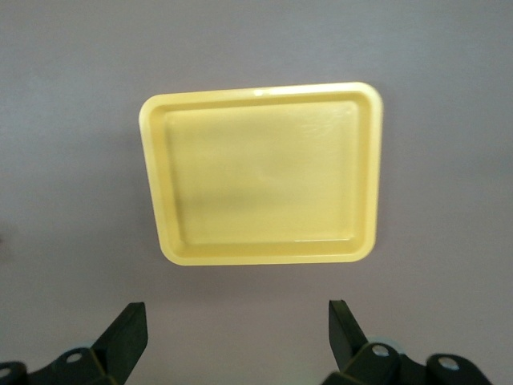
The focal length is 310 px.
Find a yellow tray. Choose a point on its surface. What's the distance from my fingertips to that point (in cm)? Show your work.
Where the fingertips would meet: pixel (237, 306), depth ≈ 16.4 cm
Yellow tray: pixel (262, 174), depth ≈ 47.4 cm
Ahead = object depth - fingertip depth = 47.4 - 16.4 = 31.0 cm
Right of the fingertips ≈ 1.7 cm
Down from the fingertips ≈ -8.9 cm
Distance = √(ahead² + right² + down²) = √(31.0² + 1.7² + (-8.9)²) = 32.3 cm
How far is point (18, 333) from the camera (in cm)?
59.6
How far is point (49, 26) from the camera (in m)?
0.43
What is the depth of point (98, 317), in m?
0.57
